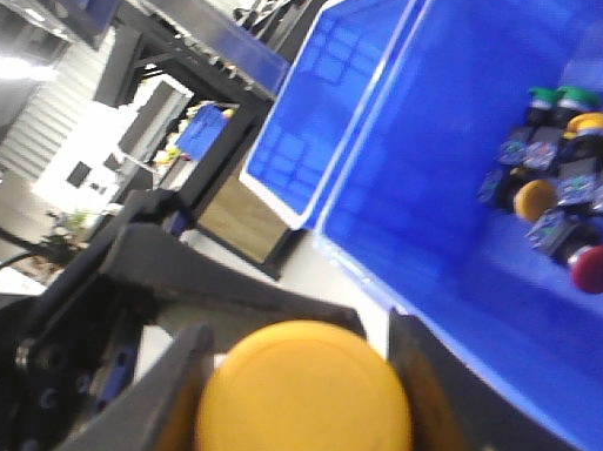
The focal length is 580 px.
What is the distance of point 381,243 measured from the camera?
0.56 metres

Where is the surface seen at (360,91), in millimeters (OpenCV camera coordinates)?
(101, -232, 993)

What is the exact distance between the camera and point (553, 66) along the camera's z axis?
572mm

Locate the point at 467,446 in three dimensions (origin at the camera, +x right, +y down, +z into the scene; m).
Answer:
(0.020, 0.027, 0.072)

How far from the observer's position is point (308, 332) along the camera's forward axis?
0.10 m

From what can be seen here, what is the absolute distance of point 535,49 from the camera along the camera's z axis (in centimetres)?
56.4

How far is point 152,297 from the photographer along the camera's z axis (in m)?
0.17

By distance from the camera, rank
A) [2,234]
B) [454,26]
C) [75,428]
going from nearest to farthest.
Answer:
[75,428]
[2,234]
[454,26]

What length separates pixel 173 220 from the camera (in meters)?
0.21

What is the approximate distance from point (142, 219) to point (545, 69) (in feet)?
1.63

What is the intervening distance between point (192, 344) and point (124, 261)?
0.276ft

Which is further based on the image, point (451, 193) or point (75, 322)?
point (451, 193)

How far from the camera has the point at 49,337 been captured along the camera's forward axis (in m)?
0.16

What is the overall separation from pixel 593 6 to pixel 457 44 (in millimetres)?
127

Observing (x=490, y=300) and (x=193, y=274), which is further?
(x=490, y=300)

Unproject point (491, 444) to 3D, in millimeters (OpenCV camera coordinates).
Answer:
(23, 26, 72)

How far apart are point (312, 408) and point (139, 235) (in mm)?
106

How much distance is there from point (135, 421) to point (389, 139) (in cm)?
49.0

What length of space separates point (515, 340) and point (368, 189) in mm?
182

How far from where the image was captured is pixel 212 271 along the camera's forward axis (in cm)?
17.0

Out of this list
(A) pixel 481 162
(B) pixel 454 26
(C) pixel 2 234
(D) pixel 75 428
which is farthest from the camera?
(A) pixel 481 162

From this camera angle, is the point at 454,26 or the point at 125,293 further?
the point at 454,26

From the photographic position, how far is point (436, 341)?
101 mm
